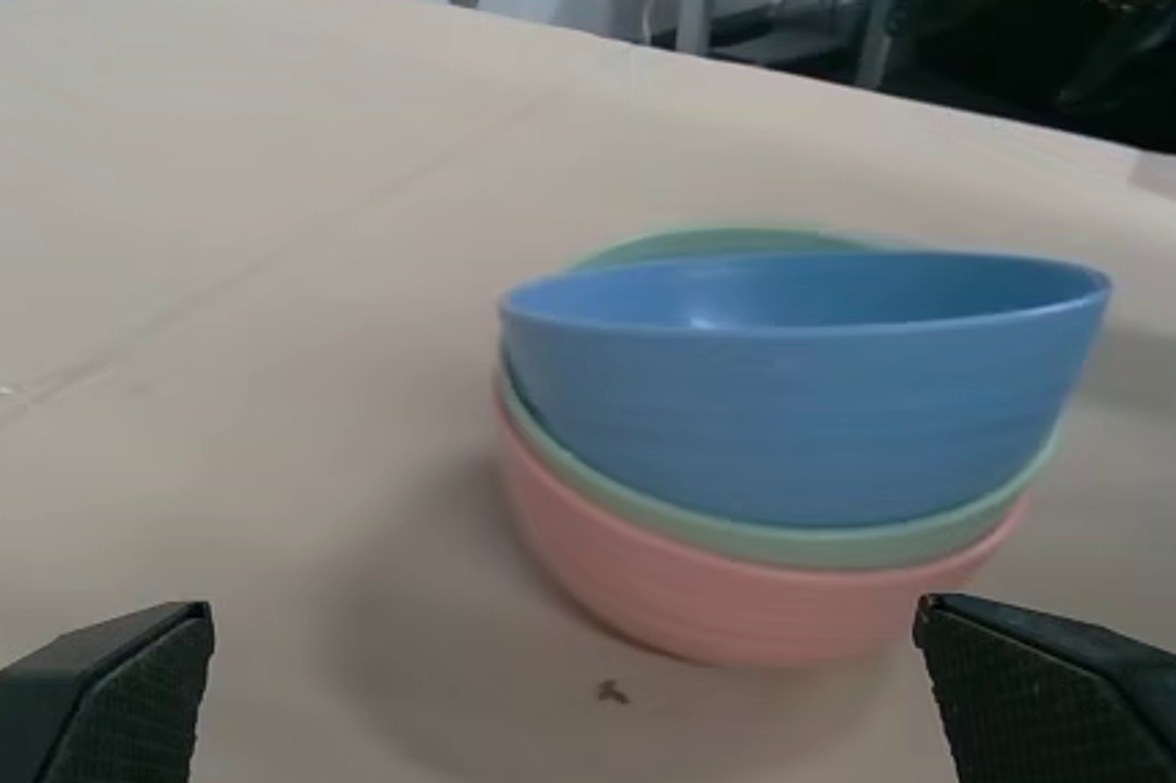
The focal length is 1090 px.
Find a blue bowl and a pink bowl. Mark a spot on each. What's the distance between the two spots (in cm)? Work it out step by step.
Blue bowl: pixel (836, 386), depth ≈ 20.5 cm
Pink bowl: pixel (702, 605), depth ≈ 24.4 cm
Gap in the image plane ≈ 4.7 cm
Depth gap = 24.4 - 20.5 = 3.9 cm
Total distance = sqrt(gap in the image plane^2 + depth gap^2) = sqrt(4.7^2 + 3.9^2) = 6.1 cm
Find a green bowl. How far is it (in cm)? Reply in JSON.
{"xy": [927, 537], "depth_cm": 22.9}
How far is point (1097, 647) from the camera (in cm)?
8.0
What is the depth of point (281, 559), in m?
0.30
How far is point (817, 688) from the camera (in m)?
0.27
